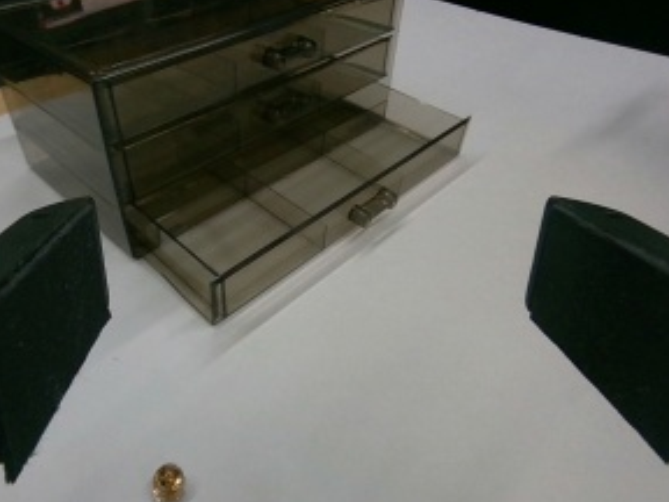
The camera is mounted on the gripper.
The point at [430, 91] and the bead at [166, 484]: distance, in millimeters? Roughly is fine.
about 387 mm
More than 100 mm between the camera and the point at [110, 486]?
yep
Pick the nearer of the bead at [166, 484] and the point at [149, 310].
the bead at [166, 484]
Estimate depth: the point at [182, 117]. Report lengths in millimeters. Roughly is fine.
about 248 mm
